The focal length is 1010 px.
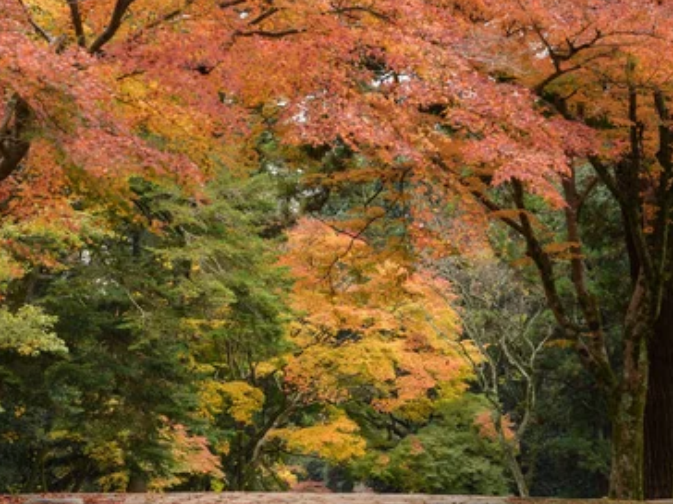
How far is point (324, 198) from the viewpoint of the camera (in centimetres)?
1544

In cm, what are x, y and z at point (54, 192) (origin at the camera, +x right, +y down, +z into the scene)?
(-313, -66, 1097)

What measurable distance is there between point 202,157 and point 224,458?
11.1 meters

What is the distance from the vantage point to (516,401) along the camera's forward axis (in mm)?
26974

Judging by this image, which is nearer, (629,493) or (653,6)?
(653,6)

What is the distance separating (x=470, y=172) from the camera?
11.8m

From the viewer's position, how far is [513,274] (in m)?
21.5

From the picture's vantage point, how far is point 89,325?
16621mm

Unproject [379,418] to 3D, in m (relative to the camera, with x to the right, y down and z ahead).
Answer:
(0.98, 3.79, 23.15)

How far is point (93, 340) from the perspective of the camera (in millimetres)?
16741

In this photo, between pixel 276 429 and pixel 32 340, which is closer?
pixel 32 340

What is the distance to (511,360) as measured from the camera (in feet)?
73.5

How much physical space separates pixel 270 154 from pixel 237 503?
305 inches

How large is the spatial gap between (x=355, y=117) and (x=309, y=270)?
5.54 meters

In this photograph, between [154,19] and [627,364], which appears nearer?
[154,19]

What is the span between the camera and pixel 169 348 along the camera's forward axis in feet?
53.6

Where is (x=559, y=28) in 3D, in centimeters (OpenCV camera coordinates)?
(209, -211, 957)

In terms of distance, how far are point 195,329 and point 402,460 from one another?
690 cm

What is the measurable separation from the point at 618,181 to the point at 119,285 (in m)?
8.19

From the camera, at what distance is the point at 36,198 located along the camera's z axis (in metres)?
10.8

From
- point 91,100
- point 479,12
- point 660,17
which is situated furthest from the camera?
point 479,12

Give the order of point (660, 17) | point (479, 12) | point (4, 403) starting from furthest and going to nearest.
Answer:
1. point (4, 403)
2. point (479, 12)
3. point (660, 17)

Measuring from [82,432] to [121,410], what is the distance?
873 millimetres
